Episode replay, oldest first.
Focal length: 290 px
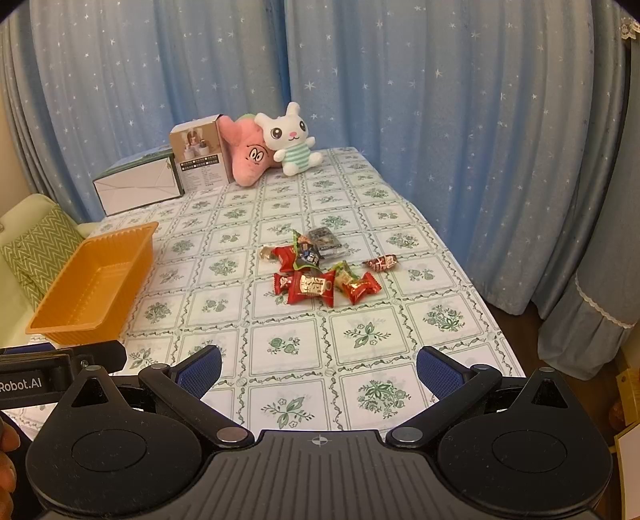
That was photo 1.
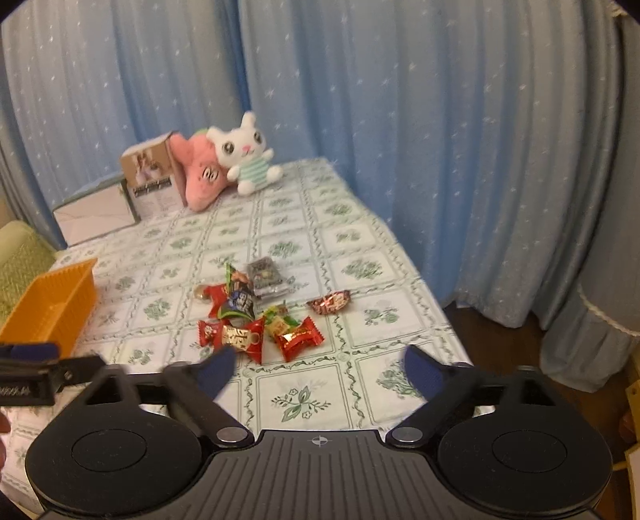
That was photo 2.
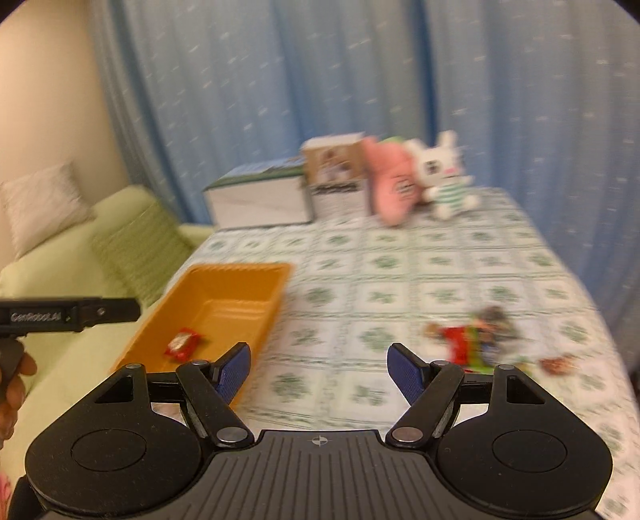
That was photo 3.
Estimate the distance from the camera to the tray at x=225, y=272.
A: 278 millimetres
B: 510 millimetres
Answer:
B
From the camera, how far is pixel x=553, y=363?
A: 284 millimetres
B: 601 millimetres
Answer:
A
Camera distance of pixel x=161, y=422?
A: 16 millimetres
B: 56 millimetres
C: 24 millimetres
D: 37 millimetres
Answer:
B
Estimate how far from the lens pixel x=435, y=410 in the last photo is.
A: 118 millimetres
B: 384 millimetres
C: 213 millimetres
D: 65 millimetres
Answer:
D
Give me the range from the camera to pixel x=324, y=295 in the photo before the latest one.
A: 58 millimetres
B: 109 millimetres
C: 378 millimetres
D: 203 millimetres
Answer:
C
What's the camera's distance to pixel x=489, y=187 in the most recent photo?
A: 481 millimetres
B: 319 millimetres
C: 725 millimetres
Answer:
C
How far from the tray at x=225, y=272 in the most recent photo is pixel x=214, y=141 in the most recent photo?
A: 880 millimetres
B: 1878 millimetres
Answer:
A
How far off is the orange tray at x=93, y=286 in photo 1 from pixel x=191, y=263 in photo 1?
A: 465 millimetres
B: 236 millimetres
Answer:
B
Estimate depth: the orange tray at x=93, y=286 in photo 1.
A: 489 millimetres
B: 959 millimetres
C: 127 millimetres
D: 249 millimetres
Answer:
A
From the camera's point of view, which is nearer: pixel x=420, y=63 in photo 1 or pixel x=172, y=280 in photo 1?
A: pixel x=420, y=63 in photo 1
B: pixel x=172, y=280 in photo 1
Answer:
B
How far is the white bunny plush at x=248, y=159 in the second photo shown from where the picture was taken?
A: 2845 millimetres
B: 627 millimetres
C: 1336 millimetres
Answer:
B
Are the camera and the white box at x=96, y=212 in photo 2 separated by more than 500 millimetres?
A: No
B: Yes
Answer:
B
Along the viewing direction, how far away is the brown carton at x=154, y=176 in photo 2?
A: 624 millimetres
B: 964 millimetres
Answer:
A
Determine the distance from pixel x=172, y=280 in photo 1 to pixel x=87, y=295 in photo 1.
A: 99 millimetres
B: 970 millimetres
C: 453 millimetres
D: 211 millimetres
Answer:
D
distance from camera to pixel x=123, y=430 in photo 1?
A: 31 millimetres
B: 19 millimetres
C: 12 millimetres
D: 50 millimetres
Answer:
D
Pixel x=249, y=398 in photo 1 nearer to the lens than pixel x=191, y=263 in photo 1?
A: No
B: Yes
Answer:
B
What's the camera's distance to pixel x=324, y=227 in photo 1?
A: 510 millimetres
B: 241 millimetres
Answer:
A
